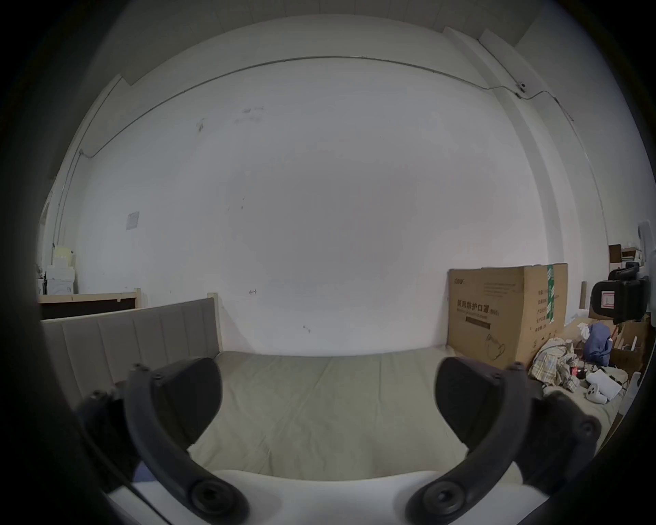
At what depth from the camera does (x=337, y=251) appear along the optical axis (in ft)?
3.74

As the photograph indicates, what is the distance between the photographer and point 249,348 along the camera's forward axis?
43.85 inches

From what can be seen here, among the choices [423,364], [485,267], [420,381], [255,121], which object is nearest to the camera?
[420,381]

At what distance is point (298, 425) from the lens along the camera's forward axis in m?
0.47

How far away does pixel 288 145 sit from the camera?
1.19 meters

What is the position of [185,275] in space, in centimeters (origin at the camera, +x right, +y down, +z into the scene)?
(-102.6, 8.6, 114.9)

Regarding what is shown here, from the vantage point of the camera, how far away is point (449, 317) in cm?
109.0

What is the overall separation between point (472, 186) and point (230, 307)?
75.92 inches

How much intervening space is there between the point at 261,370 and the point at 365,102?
199.0 centimetres

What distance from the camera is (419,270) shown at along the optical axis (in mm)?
1123

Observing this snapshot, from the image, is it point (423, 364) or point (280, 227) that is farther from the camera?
point (280, 227)

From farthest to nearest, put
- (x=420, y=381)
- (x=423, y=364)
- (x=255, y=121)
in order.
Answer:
1. (x=255, y=121)
2. (x=423, y=364)
3. (x=420, y=381)

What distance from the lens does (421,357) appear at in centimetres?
93.1

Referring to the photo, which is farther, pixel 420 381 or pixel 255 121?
pixel 255 121

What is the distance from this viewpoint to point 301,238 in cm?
114.9

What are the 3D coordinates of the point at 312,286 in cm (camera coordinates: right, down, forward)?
(-9.6, 13.7, 113.2)

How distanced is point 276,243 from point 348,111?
115.2 cm

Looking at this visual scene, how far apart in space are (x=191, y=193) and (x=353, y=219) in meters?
1.23

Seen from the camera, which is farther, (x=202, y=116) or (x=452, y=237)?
(x=202, y=116)

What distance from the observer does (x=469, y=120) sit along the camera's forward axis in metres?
1.14

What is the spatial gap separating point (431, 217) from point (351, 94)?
3.959 feet

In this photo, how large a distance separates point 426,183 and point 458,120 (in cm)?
85.6

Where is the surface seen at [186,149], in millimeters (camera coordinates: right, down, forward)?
(-1246, -1004, 1206)
